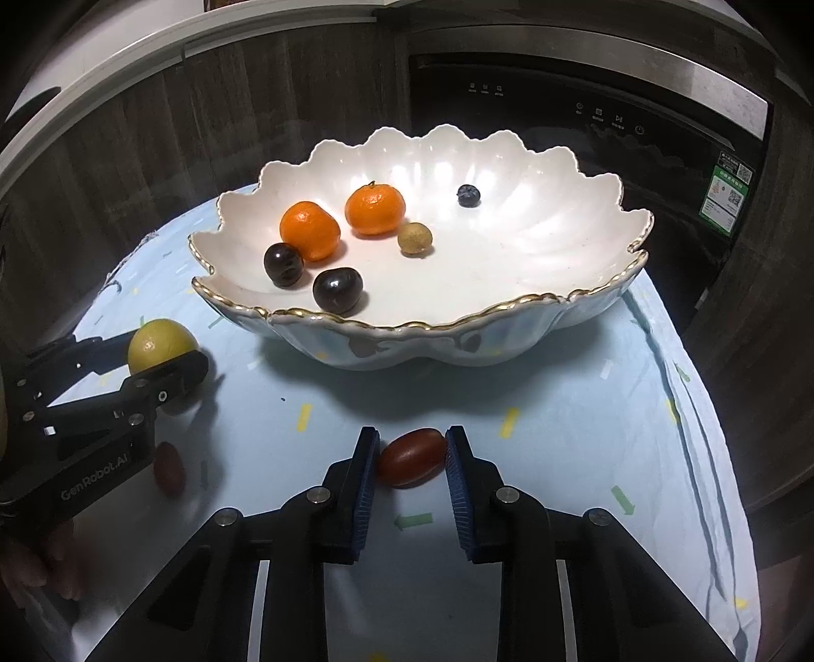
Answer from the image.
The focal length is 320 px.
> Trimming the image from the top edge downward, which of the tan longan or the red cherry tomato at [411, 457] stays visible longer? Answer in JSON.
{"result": "the red cherry tomato"}
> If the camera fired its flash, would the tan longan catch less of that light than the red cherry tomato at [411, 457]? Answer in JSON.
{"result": "yes"}
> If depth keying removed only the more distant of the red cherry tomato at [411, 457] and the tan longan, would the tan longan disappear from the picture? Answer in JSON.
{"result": "yes"}
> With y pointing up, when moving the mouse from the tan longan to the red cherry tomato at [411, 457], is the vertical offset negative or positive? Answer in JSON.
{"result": "negative"}
